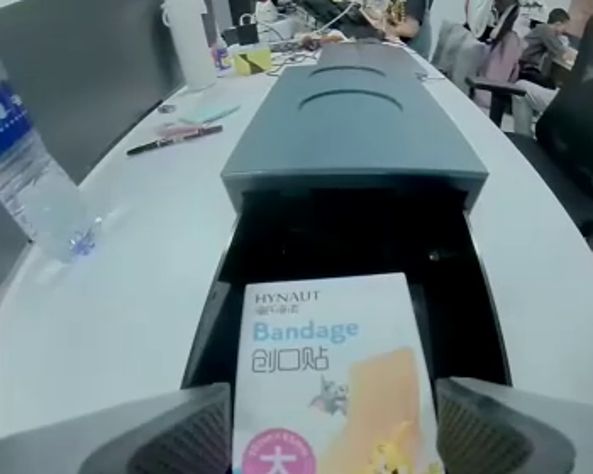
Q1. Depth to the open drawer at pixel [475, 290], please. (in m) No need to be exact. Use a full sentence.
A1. Along the camera's viewing axis, the open drawer at pixel [475, 290] is 0.10 m out.

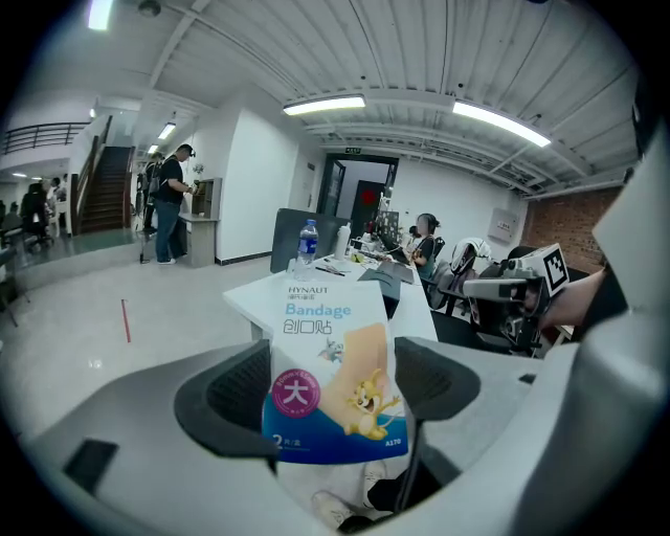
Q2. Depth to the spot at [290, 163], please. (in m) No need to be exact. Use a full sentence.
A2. Along the camera's viewing axis, the spot at [290, 163] is 2.59 m out.

